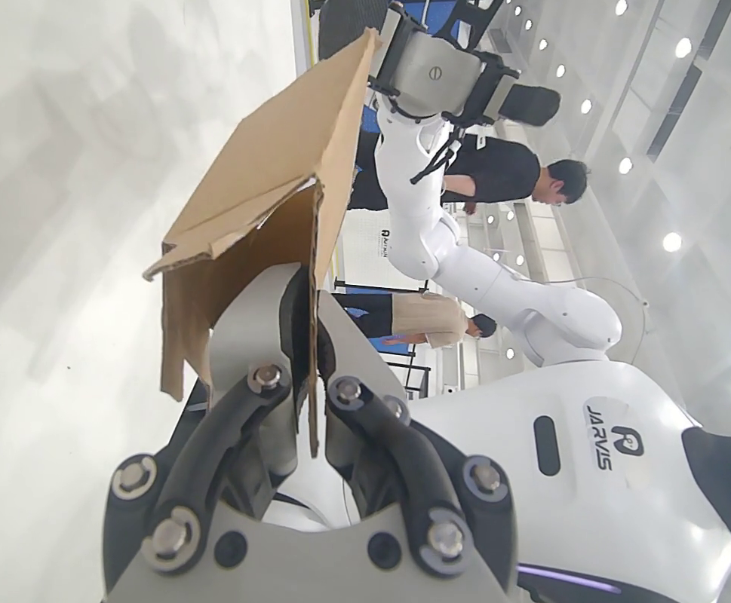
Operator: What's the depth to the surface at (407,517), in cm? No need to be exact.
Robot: 6 cm
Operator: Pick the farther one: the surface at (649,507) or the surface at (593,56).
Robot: the surface at (593,56)
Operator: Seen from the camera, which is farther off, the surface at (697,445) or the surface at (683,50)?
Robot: the surface at (683,50)
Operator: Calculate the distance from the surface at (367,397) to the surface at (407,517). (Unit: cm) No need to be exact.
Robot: 3 cm
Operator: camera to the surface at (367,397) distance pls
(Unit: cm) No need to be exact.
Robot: 9 cm
